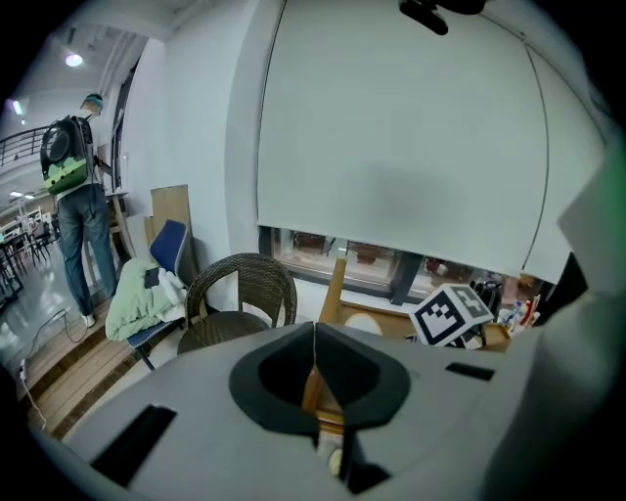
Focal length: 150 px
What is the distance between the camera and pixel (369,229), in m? Pixel (369,229) sits about 0.675 meters away.
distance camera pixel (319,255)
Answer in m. The camera is 1.227 meters from pixel (319,255).
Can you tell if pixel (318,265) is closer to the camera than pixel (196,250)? no
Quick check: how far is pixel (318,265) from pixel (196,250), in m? Looks like 0.870 meters.
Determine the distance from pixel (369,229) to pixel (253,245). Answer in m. I get 0.669 meters.
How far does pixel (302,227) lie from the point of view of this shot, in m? I'd say 0.771 meters.
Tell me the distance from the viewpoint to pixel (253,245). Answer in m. Somewhere near 0.879 meters.
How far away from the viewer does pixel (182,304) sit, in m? Roughly 0.546 meters.
